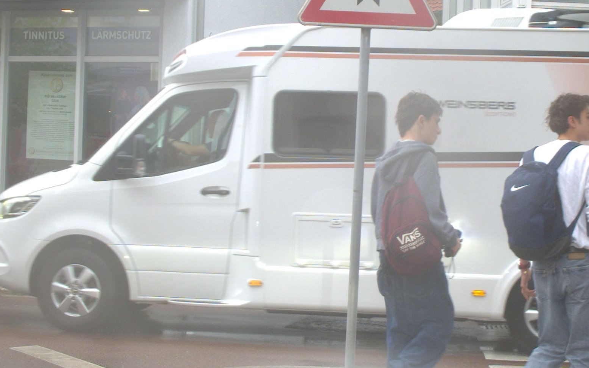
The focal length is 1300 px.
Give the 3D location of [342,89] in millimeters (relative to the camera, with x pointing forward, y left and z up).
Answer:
(10522, -388, 761)

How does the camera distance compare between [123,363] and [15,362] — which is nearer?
[15,362]

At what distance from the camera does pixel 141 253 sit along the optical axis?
35.7 feet

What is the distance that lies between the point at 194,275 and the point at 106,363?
5.41 feet

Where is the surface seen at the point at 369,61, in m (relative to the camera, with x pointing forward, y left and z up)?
(10.50, -0.61, 0.98)

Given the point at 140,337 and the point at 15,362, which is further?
the point at 140,337

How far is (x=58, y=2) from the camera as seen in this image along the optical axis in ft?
55.3

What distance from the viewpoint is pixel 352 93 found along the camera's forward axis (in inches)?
411

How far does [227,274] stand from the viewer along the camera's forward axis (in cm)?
1073

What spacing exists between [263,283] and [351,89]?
1.74 m

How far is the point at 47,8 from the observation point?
1677 centimetres

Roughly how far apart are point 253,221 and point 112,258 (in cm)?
121

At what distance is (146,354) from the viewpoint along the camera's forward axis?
1047cm

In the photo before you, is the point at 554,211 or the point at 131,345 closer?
the point at 554,211

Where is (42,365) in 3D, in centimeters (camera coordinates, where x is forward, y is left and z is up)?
(902, 175, -125)

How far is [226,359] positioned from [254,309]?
1.53 feet

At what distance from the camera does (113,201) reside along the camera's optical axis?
10833mm

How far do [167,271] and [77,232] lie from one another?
83 cm

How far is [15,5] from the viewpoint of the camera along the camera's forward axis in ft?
55.1

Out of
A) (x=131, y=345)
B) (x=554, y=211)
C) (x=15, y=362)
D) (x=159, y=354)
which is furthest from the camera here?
(x=131, y=345)

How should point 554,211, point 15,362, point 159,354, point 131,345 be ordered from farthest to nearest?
point 131,345
point 159,354
point 15,362
point 554,211

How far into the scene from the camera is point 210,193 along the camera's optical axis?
35.2 ft

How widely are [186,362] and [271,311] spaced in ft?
4.08
